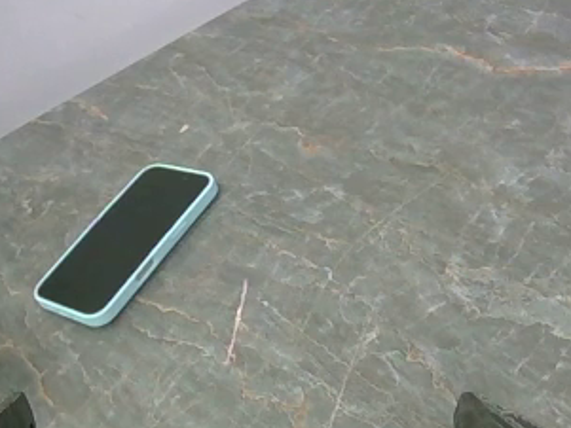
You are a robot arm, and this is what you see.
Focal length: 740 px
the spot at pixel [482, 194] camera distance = 49.8cm
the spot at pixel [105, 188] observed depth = 61.5cm
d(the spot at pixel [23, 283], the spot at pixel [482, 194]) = 33.9cm
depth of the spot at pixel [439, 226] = 48.7cm
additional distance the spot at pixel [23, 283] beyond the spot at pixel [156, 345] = 8.2cm
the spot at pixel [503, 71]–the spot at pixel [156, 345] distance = 33.6cm
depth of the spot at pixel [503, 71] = 58.9cm
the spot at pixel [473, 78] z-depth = 59.1cm
